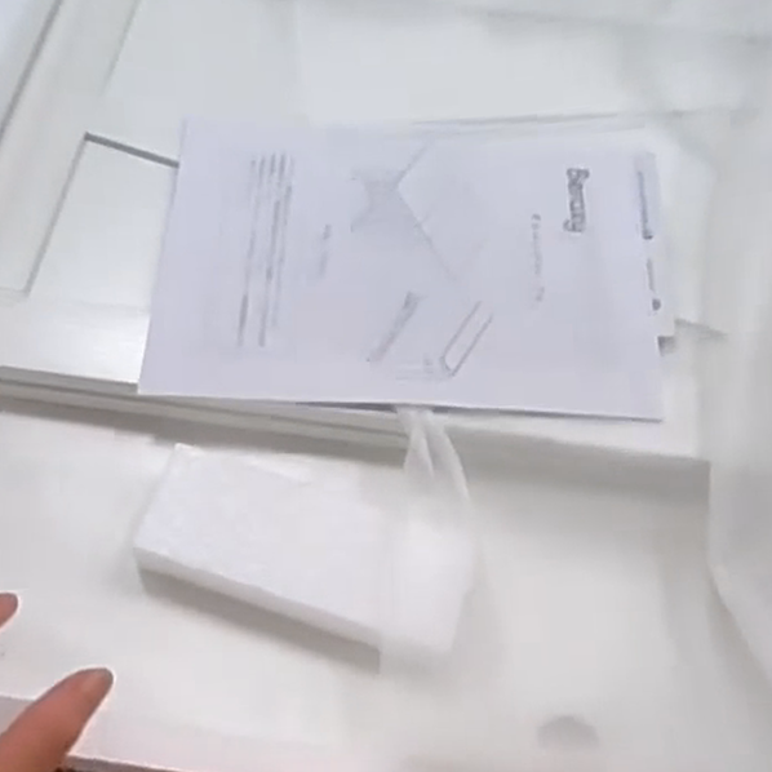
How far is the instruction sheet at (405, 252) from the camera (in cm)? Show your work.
Opposite edges: (161, 252), (666, 276)
True size ~ 30.1 cm
Apparent size = sqrt((666 - 161)**2 + (276 - 252)**2) = 506 px
Focal length ~ 980 px
Distance = focal length * true size / apparent size = 980 * 30.1 / 506 = 58.3 cm
